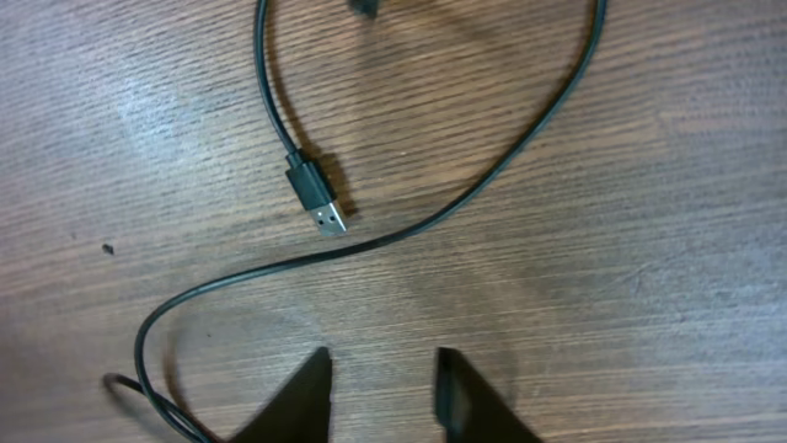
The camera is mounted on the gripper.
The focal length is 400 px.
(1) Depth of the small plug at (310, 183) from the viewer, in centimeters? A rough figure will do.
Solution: 15
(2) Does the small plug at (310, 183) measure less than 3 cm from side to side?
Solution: Yep.
